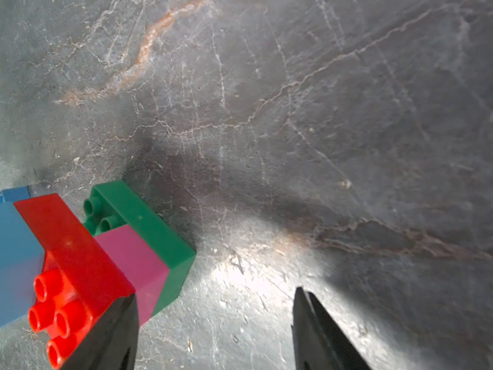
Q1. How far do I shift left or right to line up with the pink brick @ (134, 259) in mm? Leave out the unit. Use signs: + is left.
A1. 38

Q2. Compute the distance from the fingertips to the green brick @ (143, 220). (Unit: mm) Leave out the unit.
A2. 69

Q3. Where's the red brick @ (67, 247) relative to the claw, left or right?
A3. left

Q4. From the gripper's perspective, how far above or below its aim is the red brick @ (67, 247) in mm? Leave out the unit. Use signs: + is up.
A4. 6

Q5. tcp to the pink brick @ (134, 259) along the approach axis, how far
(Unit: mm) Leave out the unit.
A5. 31

